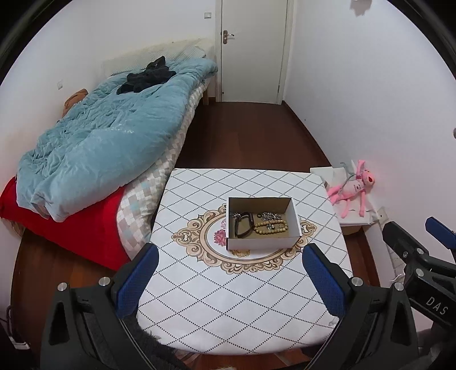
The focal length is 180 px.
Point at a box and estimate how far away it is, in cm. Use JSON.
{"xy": [284, 206], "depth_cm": 46.9}
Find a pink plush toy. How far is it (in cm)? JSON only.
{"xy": [344, 191], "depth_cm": 83.9}
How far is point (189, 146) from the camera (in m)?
1.44
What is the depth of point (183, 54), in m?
1.46
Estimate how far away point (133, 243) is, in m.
0.44
